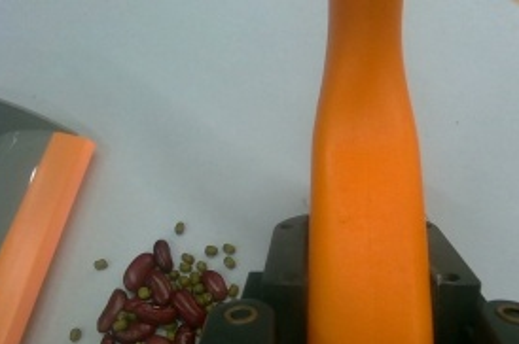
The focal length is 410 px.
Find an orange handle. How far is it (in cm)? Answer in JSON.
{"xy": [370, 326], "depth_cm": 7.3}
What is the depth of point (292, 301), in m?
0.078
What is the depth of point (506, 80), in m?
0.213
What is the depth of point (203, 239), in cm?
17.2
